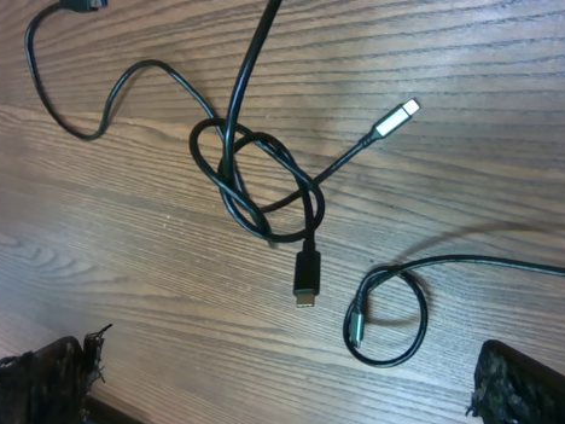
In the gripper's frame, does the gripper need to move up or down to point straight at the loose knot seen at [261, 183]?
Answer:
down
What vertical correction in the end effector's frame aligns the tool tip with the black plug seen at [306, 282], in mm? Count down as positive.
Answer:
33
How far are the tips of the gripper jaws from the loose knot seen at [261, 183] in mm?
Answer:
215
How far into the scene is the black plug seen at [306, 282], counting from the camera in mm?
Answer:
183
